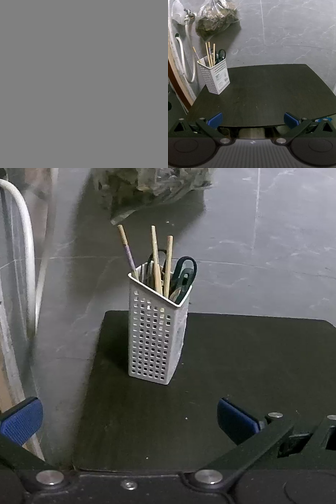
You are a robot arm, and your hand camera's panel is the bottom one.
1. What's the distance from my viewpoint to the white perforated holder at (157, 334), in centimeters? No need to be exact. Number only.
39
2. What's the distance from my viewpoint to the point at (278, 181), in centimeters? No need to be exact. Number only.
57
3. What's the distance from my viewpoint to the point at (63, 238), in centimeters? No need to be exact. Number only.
59
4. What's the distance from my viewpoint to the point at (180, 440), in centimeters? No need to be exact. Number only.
33
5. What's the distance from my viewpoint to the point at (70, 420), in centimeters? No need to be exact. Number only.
86
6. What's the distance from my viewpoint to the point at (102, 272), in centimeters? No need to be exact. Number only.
64
